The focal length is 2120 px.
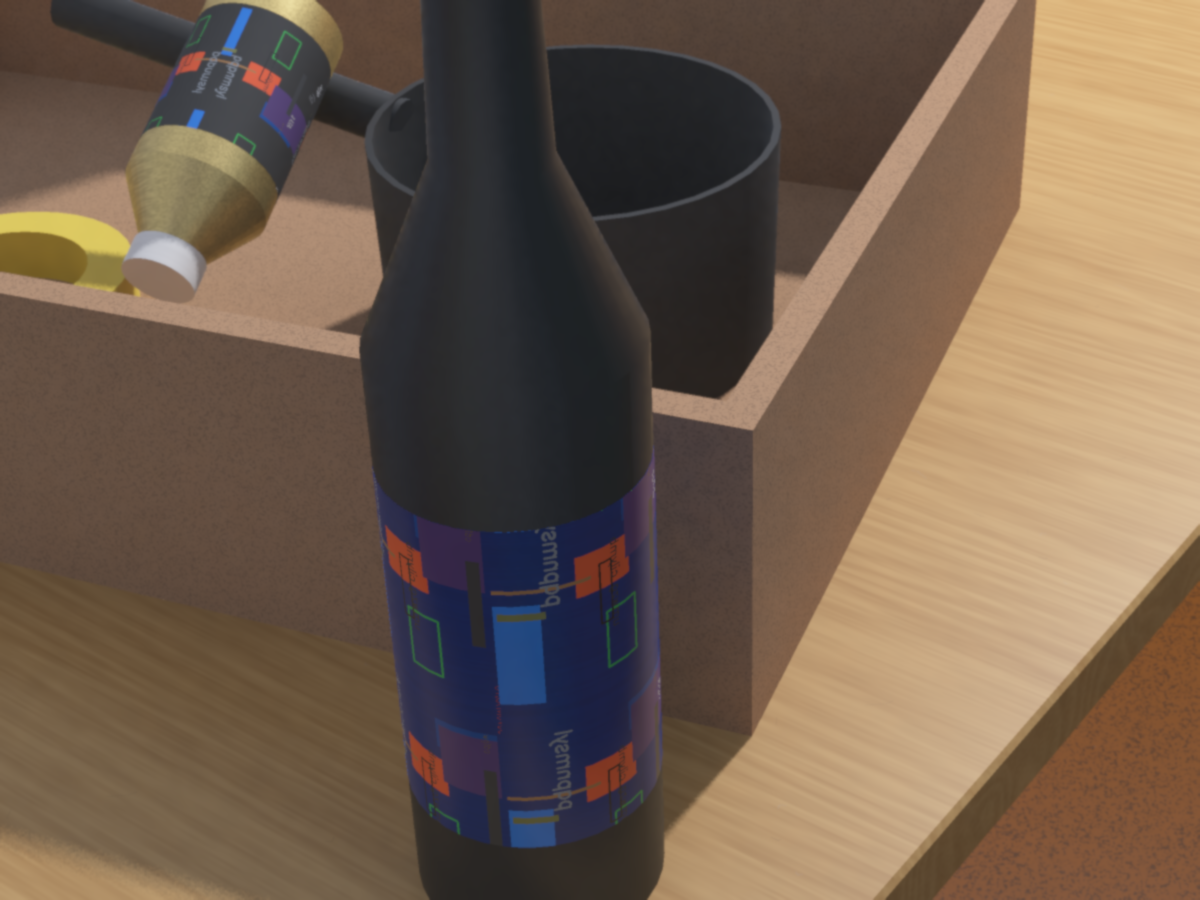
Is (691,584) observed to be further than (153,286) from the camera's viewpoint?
No

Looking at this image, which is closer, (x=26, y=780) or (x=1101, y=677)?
(x=26, y=780)

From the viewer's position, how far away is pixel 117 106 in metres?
1.134

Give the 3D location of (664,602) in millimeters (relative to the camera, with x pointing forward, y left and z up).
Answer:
(682, -21, -49)

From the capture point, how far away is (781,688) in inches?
28.26

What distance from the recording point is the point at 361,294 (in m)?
0.952

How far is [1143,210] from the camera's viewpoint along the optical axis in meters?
0.998

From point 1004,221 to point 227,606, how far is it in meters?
0.415

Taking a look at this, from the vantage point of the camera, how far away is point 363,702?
2.362 feet

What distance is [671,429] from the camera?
64.3cm

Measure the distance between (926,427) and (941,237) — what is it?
7.6cm

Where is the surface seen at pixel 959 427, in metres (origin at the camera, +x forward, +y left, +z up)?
(0.848, -0.144, 0.009)

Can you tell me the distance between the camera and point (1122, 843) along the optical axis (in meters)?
1.886

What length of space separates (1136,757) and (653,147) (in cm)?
120.8

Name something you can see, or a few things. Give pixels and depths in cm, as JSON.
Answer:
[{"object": "bottle", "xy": [224, 137], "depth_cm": 82.2}]

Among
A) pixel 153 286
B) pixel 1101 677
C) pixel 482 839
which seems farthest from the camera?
pixel 153 286

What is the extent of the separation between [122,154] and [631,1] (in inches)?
10.88

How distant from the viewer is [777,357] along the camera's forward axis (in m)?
0.667
